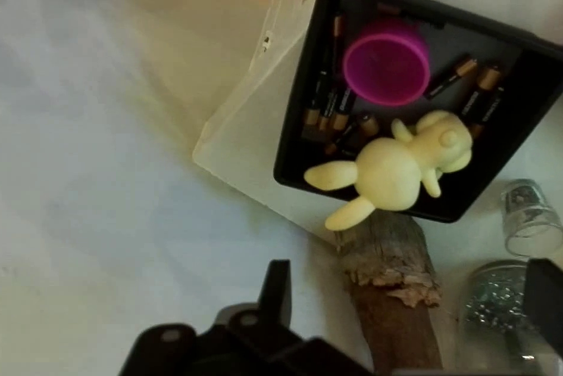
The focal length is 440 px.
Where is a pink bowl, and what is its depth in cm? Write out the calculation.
Pixel: (385, 68)
Opposite edges: (341, 61), (429, 61)
Size in pixels = 429 - 341 = 88 px
Physical size ~ 5.6 cm
Distance = focal length * physical size / size in pixels = 440 * 5.6 / 88 = 28.0 cm
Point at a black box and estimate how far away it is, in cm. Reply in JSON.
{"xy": [540, 81], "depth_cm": 30.4}
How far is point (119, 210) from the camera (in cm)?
34.5
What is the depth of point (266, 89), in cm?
34.6
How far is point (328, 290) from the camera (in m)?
0.480
